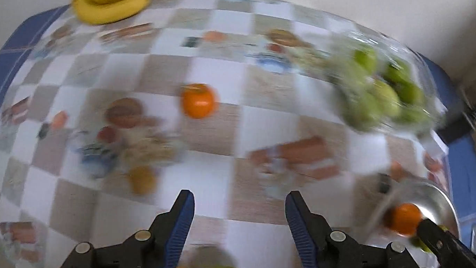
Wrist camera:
Prompt: How wide is the orange at [198, 96], so I know how far to open the claw?
Response: 3 cm

Prompt: the depth at the orange at [198, 96]?
Response: 20 cm

